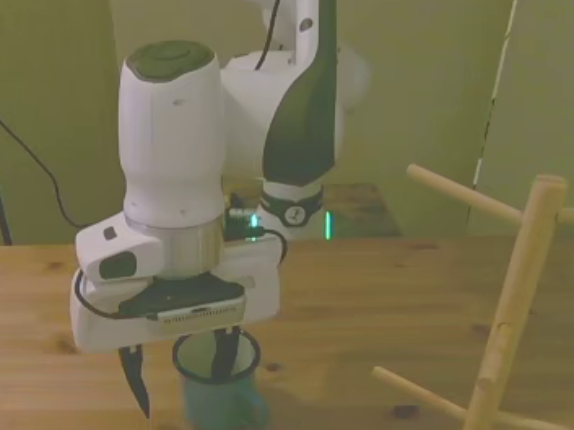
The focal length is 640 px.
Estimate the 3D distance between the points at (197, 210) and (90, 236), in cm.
10.3
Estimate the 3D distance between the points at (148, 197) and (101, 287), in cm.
8.8
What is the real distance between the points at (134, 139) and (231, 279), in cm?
16.6
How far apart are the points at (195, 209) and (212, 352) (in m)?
0.184
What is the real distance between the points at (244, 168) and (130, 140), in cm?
12.0
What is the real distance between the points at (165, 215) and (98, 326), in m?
0.125
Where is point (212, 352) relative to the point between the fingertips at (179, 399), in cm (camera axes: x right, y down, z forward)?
3.3, -5.1, -1.6
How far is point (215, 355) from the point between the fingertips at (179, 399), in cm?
6.6
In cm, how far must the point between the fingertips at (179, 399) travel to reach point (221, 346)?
7.9
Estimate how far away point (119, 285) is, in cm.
54.3
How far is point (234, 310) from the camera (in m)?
0.603
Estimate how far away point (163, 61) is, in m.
0.471
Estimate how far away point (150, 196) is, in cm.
50.9
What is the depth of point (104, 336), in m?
0.575
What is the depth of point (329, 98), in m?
0.531
